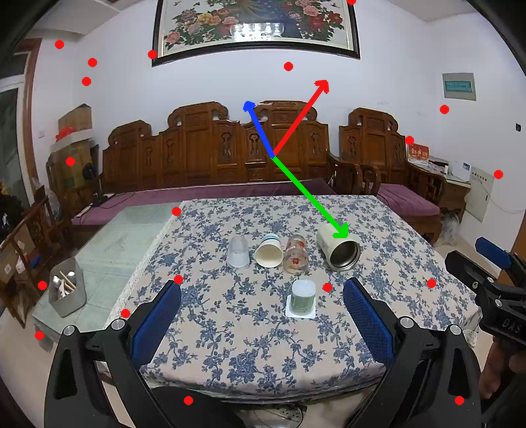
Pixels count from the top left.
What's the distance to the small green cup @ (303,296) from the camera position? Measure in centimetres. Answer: 35.4 cm.
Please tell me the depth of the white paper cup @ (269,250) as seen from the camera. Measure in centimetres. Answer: 50.4 cm.
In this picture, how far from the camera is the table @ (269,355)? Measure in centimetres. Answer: 30.3 cm.
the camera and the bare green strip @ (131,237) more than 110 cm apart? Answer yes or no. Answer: No.
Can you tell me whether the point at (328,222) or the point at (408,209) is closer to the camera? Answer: The point at (328,222).
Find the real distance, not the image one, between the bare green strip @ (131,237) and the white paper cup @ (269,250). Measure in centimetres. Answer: 55.8 cm.
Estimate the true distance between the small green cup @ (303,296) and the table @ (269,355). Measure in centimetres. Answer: 12.6 cm.
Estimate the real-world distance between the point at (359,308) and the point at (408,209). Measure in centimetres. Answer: 128.6 cm.
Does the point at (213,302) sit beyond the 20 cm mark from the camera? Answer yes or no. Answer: Yes.
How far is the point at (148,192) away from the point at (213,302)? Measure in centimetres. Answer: 146.2 cm.
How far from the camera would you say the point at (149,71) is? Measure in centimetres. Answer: 120.9 cm.
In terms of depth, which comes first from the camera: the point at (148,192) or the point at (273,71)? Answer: The point at (273,71).
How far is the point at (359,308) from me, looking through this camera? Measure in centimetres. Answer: 9.1 cm.
